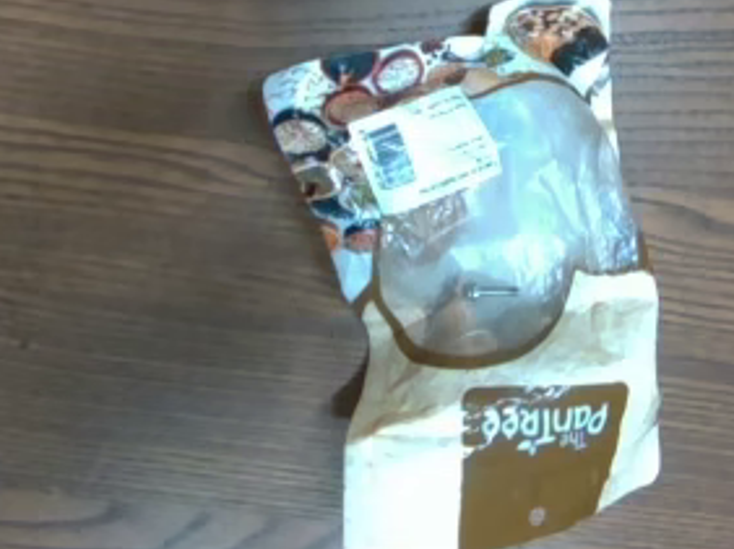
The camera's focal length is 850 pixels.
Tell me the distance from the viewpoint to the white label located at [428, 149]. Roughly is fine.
32cm
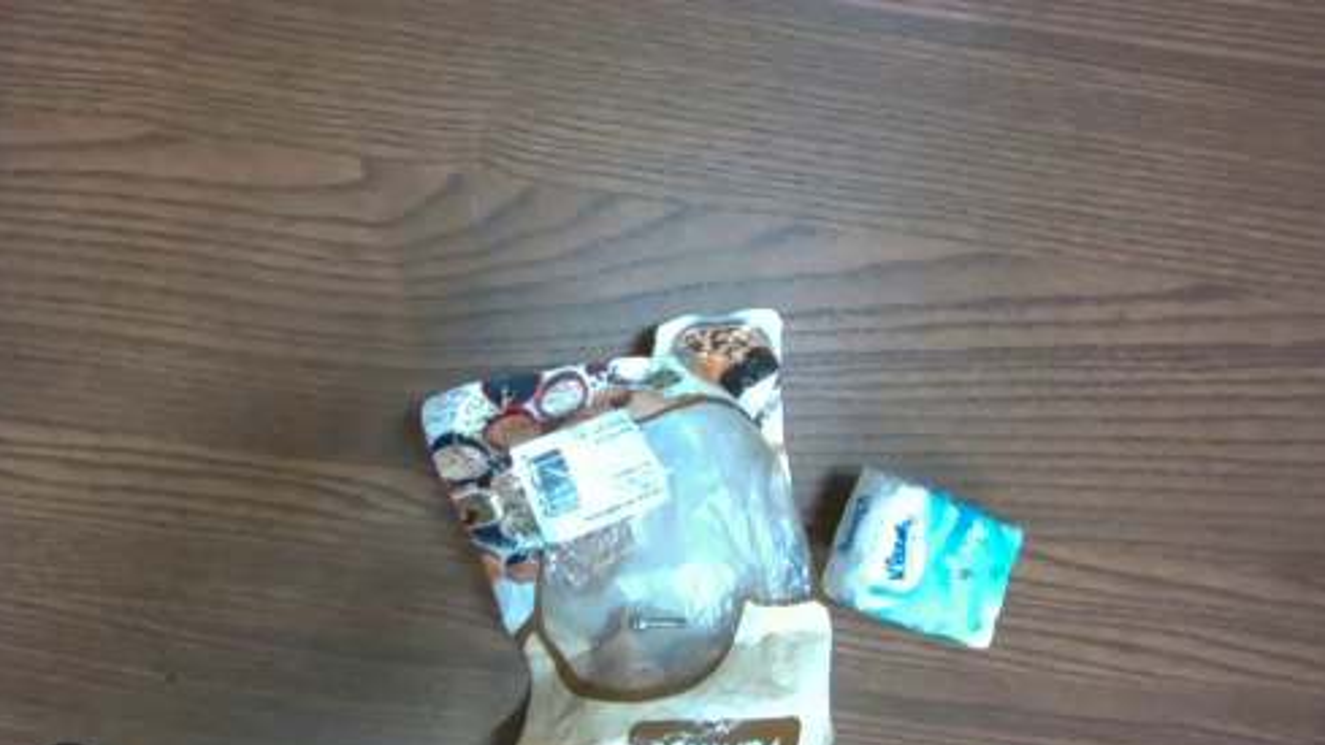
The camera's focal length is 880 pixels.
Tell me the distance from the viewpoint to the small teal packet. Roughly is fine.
33cm
